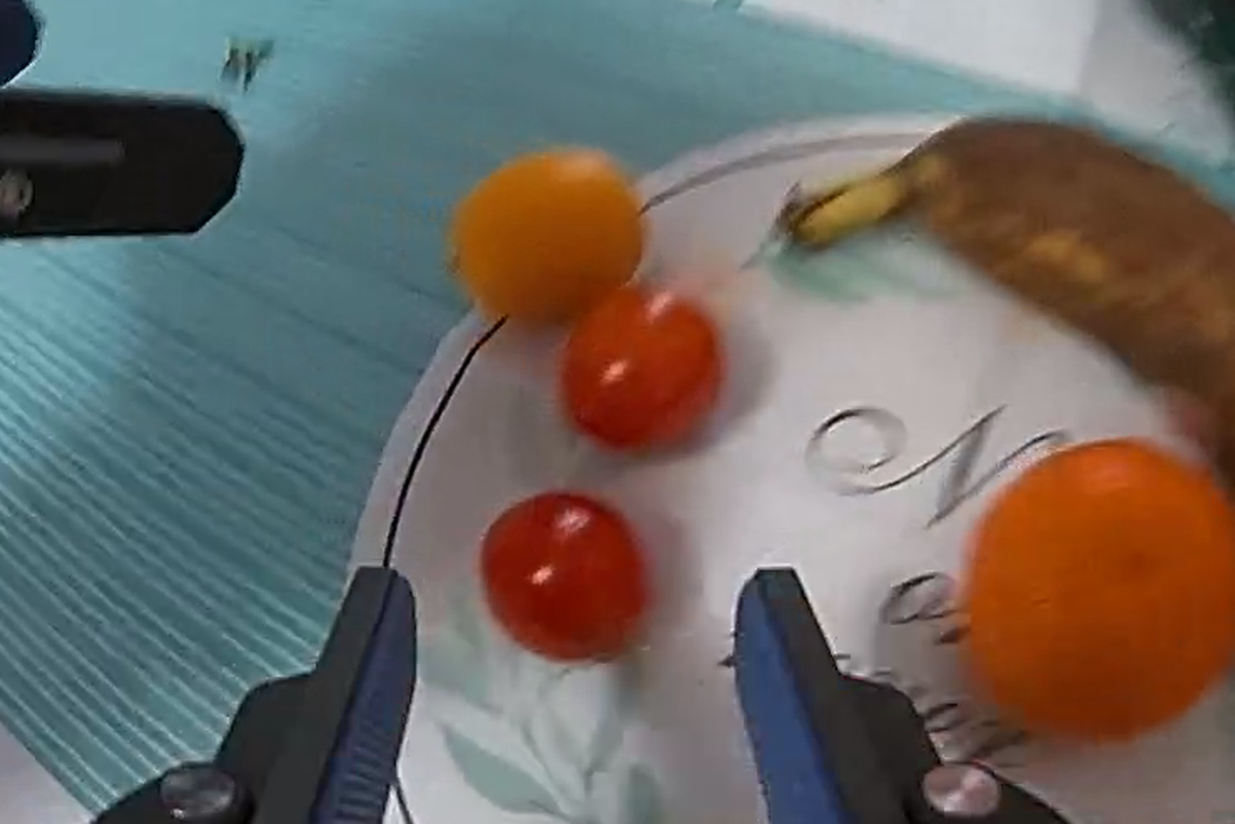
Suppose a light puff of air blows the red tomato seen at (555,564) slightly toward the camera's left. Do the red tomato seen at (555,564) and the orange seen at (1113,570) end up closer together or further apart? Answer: further apart
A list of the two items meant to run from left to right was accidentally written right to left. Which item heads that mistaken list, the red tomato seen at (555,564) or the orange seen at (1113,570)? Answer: the orange
